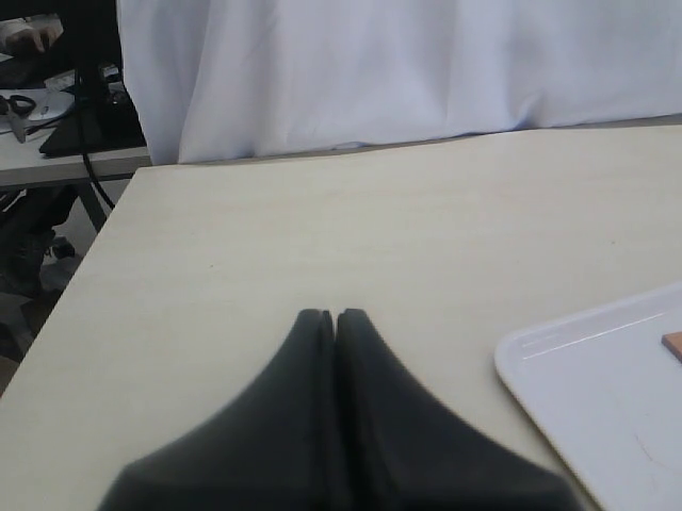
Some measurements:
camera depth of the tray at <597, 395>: 322 mm
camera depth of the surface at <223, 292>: 433 mm
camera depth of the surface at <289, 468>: 56 mm
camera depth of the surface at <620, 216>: 487 mm
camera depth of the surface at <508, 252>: 452 mm
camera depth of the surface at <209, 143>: 633 mm
